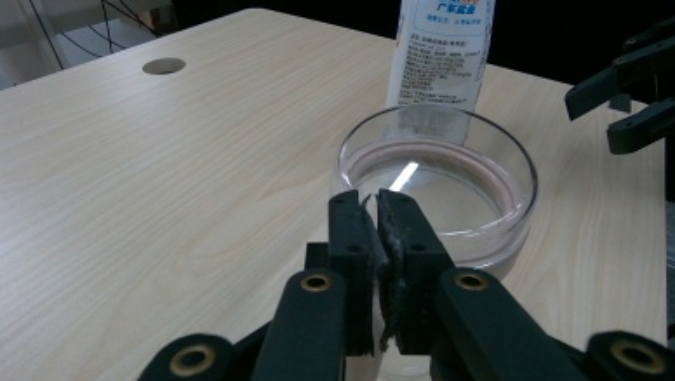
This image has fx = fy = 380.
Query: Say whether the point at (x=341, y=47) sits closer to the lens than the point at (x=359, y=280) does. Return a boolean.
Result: false
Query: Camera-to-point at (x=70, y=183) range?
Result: 11.3 inches
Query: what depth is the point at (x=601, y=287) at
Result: 9.2 inches
